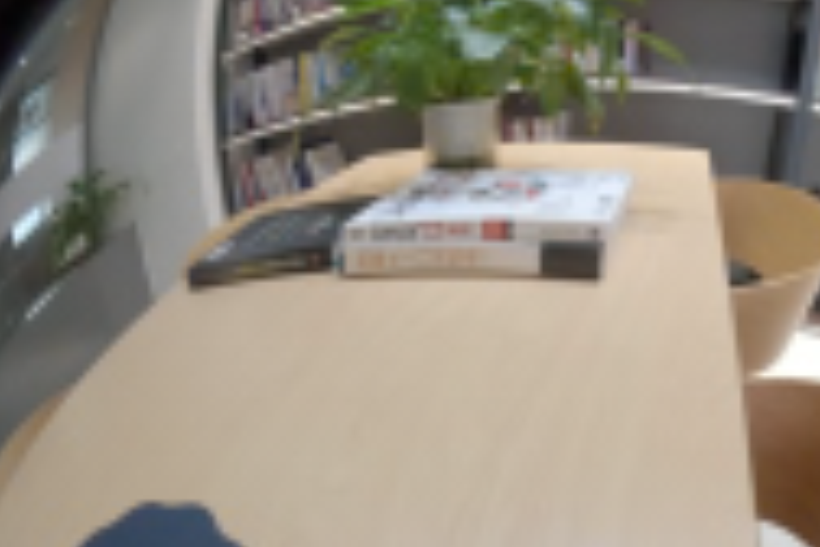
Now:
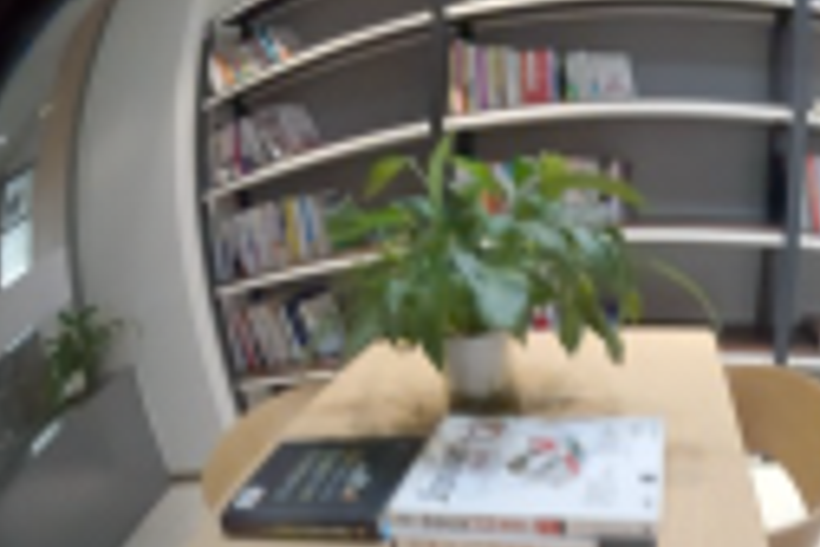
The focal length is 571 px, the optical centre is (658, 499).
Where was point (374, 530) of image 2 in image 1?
[328, 257]
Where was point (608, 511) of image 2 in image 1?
[558, 216]
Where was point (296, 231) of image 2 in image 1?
[309, 83]
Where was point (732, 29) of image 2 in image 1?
out of view
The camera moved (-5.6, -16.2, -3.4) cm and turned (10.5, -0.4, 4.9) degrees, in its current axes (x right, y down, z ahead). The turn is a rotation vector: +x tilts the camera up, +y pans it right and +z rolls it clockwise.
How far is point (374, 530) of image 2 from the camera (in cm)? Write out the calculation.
Match in image 1: (328, 257)
Lens distortion: too large to triangulate
Estimated depth ≈ 54.5 cm
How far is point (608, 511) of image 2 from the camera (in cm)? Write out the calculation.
Match in image 1: (558, 216)
Lens distortion: too large to triangulate
Estimated depth ≈ 52.0 cm
